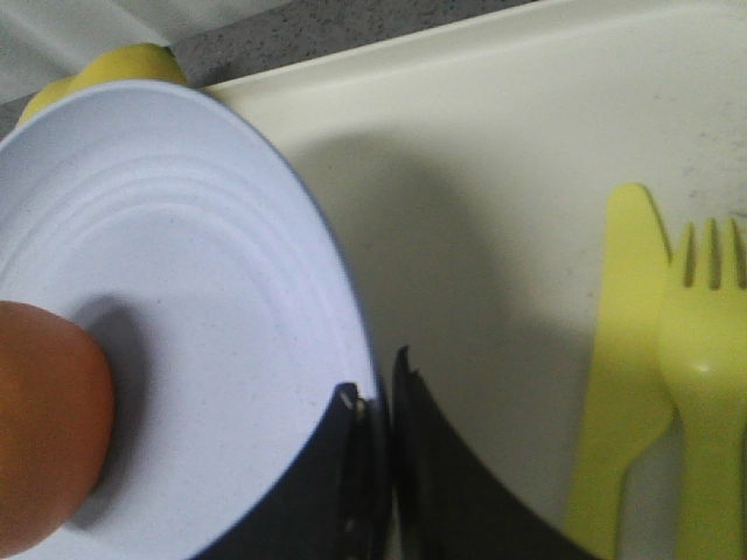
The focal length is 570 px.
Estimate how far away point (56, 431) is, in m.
0.159
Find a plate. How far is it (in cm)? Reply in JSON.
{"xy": [187, 305], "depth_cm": 17.5}
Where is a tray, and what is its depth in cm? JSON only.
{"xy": [490, 210], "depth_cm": 20.0}
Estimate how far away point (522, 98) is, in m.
0.209
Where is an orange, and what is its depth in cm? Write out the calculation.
Position in the image: (48, 432)
Opposite edges: (57, 316), (57, 529)
Apparent span = 529 - 316 = 213 px
True span ≈ 6.2 cm
Depth = focal length × true span / apparent span = 570 × 6.2 / 213 = 16.6 cm
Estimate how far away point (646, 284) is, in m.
0.159
